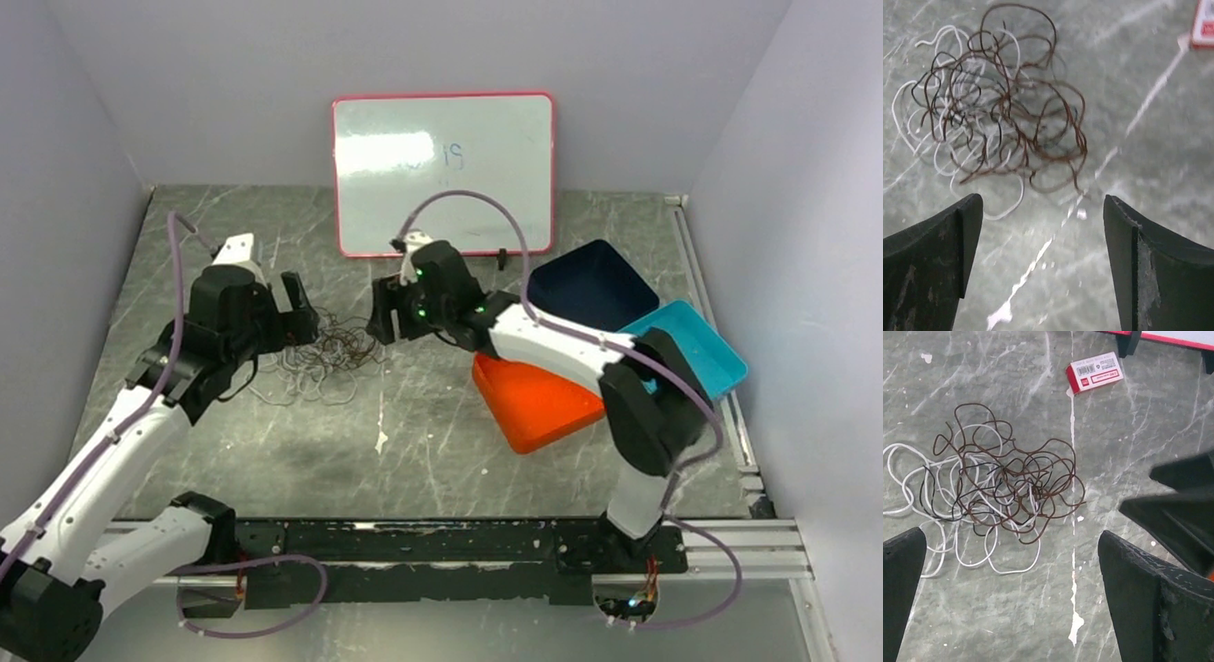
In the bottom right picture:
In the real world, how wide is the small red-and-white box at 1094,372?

3.8 cm

